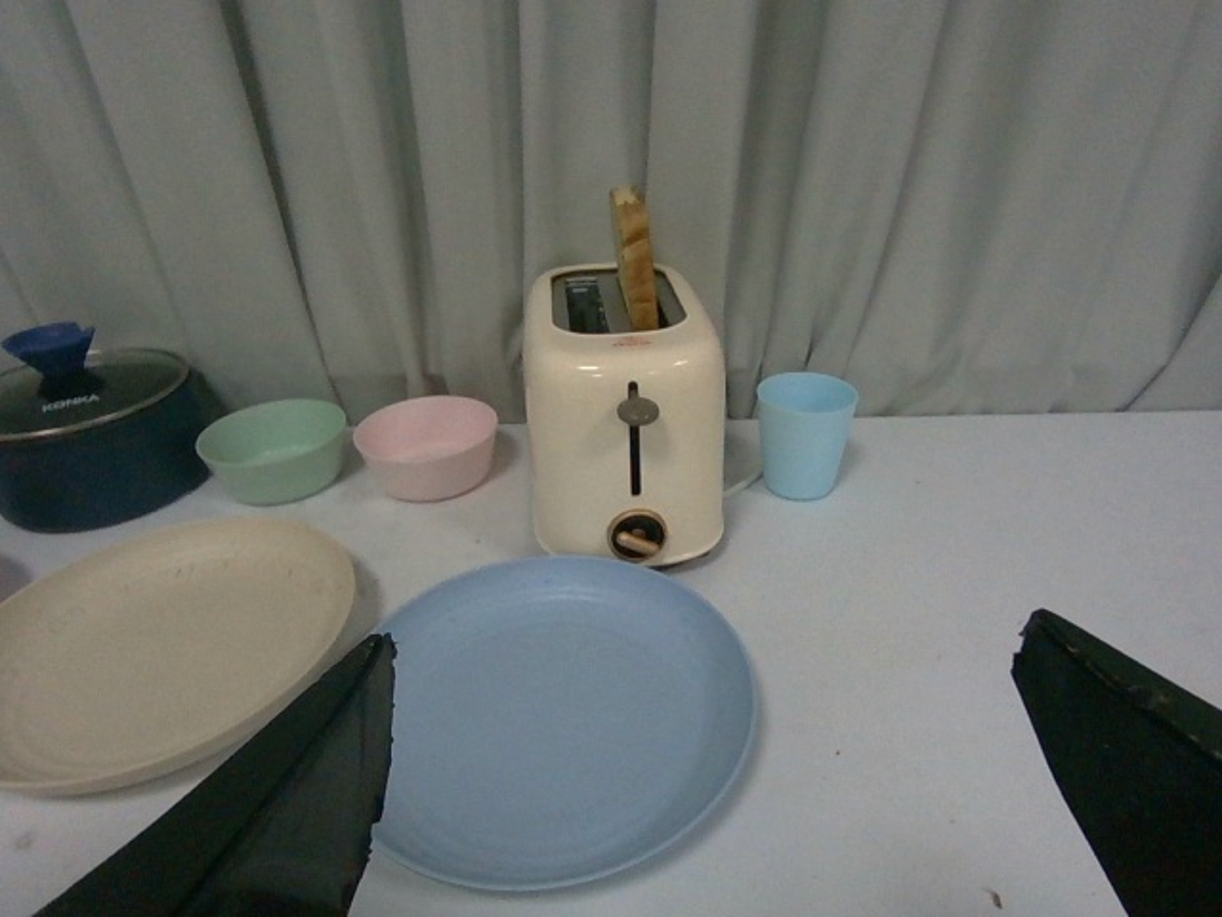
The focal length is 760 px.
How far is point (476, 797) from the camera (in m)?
0.37
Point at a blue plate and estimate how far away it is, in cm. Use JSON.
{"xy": [575, 692], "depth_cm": 43.2}
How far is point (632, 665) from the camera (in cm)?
44.8
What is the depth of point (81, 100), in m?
0.57
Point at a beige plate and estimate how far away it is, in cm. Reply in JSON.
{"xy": [149, 654], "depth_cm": 46.7}
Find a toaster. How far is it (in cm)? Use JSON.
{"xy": [625, 405], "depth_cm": 45.1}
